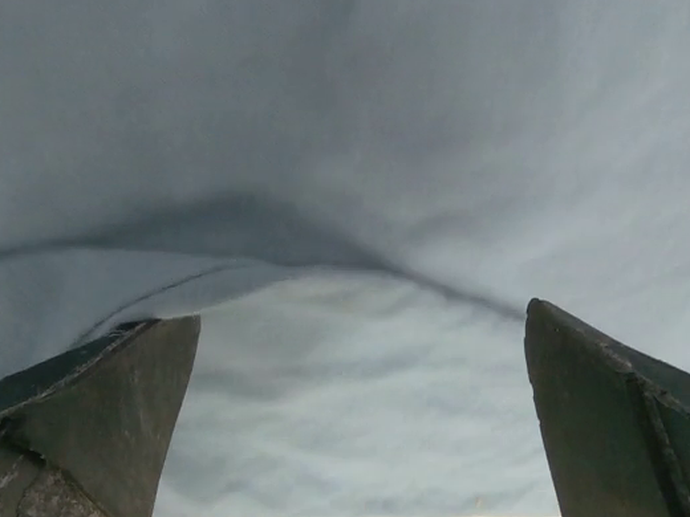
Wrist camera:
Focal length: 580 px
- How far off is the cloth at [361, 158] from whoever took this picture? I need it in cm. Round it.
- 15 centimeters
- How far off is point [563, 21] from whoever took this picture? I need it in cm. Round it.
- 15 centimeters
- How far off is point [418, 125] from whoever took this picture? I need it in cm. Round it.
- 15 centimeters
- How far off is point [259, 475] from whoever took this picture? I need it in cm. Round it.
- 22 centimeters
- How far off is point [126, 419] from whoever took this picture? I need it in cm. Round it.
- 11 centimeters
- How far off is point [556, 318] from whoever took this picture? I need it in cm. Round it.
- 13 centimeters
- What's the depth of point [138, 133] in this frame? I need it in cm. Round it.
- 13 centimeters
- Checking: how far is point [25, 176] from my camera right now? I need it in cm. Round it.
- 12 centimeters
